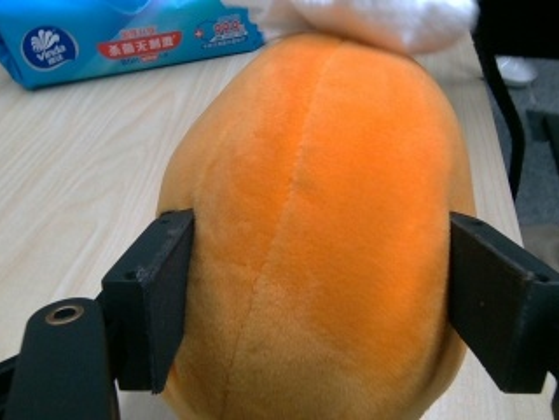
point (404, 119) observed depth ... 8.9 centimeters
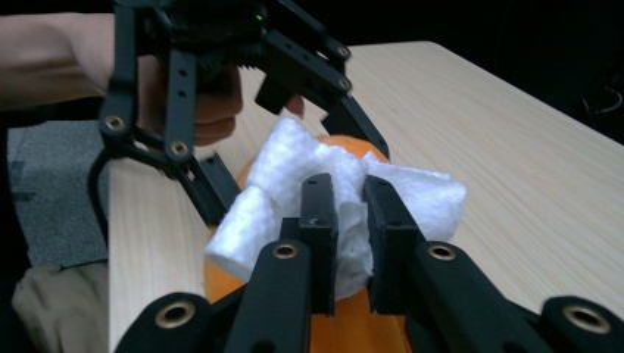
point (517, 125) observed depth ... 43.5 centimeters
